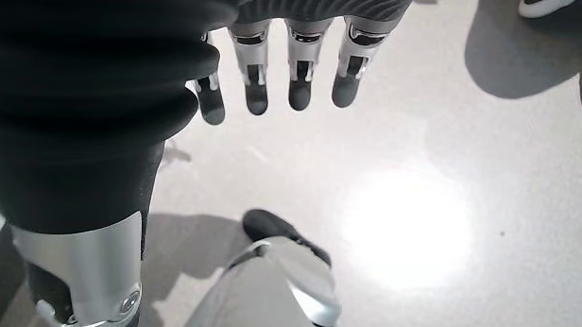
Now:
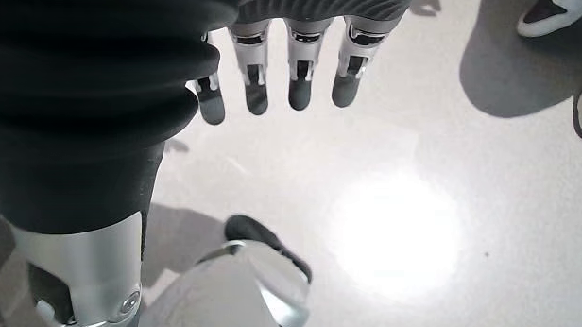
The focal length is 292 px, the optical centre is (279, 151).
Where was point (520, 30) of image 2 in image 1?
[521, 12]
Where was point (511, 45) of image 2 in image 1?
[514, 27]
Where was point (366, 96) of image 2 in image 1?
[373, 86]
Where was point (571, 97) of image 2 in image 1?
[576, 75]
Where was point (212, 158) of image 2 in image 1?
[226, 155]
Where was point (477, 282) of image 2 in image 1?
[494, 261]
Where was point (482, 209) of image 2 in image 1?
[495, 189]
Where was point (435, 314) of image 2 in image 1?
[454, 295]
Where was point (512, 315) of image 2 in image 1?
[531, 292]
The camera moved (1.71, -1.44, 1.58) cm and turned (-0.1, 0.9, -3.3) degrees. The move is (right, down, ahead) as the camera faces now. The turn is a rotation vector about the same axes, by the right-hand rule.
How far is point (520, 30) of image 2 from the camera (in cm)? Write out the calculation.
Match in image 1: (521, 12)
Lens distortion: small
Corrected for the turn = (521, 12) rotated by (0.1, -0.9, 3.3) degrees = (521, 27)
Shift in y = 27 - 30 = -3 px, too small to triangulate
Depth: about 64.7 cm
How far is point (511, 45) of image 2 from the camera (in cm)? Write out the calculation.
Match in image 1: (514, 27)
Lens distortion: small
Corrected for the turn = (514, 27) rotated by (0.1, -0.9, 3.3) degrees = (513, 41)
Shift in y = 41 - 45 = -4 px, too small to triangulate
Depth: about 66.5 cm
